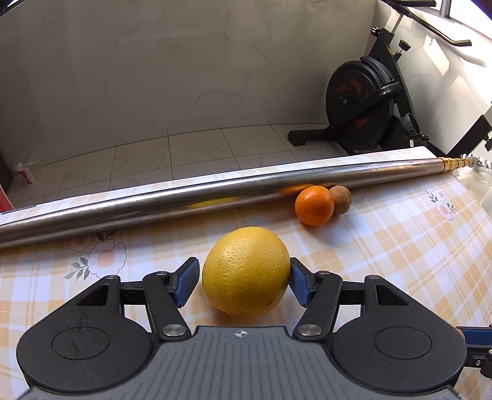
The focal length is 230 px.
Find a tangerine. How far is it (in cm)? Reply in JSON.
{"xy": [315, 203], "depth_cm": 19.5}
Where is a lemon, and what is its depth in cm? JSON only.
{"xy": [246, 268], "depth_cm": 12.4}
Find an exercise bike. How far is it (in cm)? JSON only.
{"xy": [364, 90], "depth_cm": 86.3}
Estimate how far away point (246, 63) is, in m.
0.992
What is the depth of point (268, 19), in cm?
83.0
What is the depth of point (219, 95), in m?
1.093
